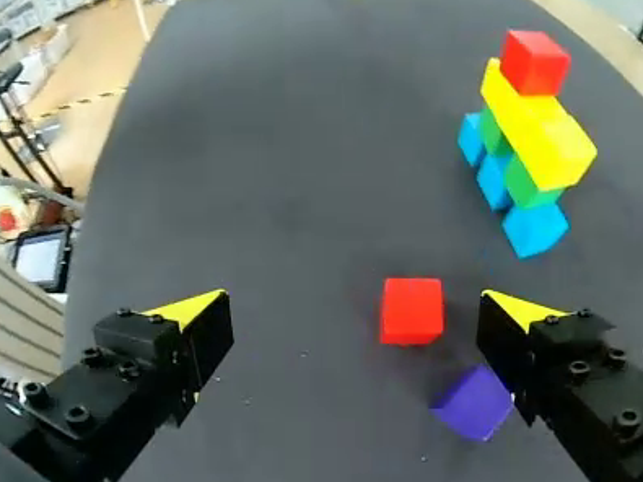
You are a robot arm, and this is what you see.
the camera and the surface at (295, 306) more than 48 cm apart? (Y/N)
Answer:
N
Which is farther from the spot the photo was taken from, the surface at (137, 284) or the surface at (137, 145)?
Answer:
The surface at (137, 145) is the more distant one.
Let me know the depth of the surface at (450, 119). (Unit: cm)
Answer:
Roughly 27.4 cm from the viewpoint.
